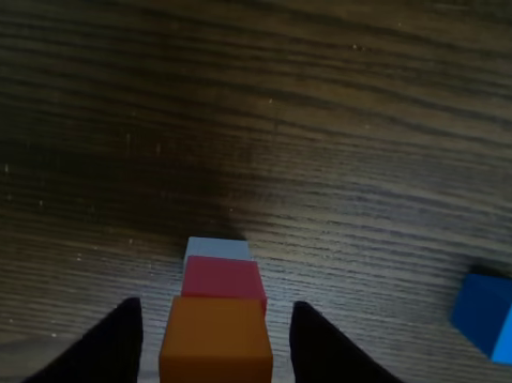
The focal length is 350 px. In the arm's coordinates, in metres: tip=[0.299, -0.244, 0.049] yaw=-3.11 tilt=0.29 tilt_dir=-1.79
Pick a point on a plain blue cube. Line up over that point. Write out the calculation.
Plain blue cube: at (506, 317)
Going straight down, the gripper lands at: (212, 321)
Error right in the picture ≈ 0.113 m
Error up in the picture ≈ -0.019 m
Picture right, in the arm's axes = (cos(yaw), sin(yaw)) = (cos(-3.11), sin(-3.11)) = (-1.000, -0.032)
Picture up, in the arm's axes = (-sin(yaw), cos(yaw)) = (0.032, -1.000)
Move = error right × picture right + error up × picture up = 0.113 × (-1.000, -0.032) + (-0.019) × (0.032, -1.000) = (-0.114, 0.015) m
Target = tip + move = (0.299, -0.244) + (-0.114, 0.015) = (0.185, -0.229) m
Length of the move = √((-0.114)² + 0.015²) = 0.115 m
Lined up already (within 0.02 m)? 0.115 ≥ 0.02, so no
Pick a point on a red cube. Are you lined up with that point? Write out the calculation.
Red cube: at (217, 277)
Going straight down, the gripper lands at: (212, 321)
Error right in the picture ≈ 0.002 m
Error up in the picture ≈ 0.008 m
Picture right, in the arm's axes = (cos(yaw), sin(yaw)) = (cos(-3.11), sin(-3.11)) = (-1.000, -0.032)
Picture up, in the arm's axes = (-sin(yaw), cos(yaw)) = (0.032, -1.000)
Move = error right × picture right + error up × picture up = 0.002 × (-1.000, -0.032) + 0.008 × (0.032, -1.000) = (-0.002, -0.008) m
Target = tip + move = (0.299, -0.244) + (-0.002, -0.008) = (0.297, -0.252) m
Length of the move = √((-0.002)² + (-0.008)²) = 0.008 m
Lined up (within 0.02 m)? 0.008 < 0.02, so yes
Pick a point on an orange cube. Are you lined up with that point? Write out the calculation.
Orange cube: at (215, 353)
Going straight down, the gripper lands at: (212, 321)
Error right in the picture ≈ 0.000 m
Error up in the picture ≈ 0.006 m, after correcting for the viewing angle (in raw pixels, the point is below the landing spot)
Picture right, in the arm's axes = (cos(yaw), sin(yaw)) = (cos(-3.11), sin(-3.11)) = (-1.000, -0.032)
Picture up, in the arm's axes = (-sin(yaw), cos(yaw)) = (0.032, -1.000)
Move = error right × picture right + error up × picture up = 0.000 × (-1.000, -0.032) + 0.006 × (0.032, -1.000) = (0.000, -0.006) m
Target = tip + move = (0.299, -0.244) + (0.000, -0.006) = (0.299, -0.250) m
Length of the move = √(0.000² + (-0.006)²) = 0.006 m
Lined up (within 0.02 m)? 0.006 < 0.02, so yes
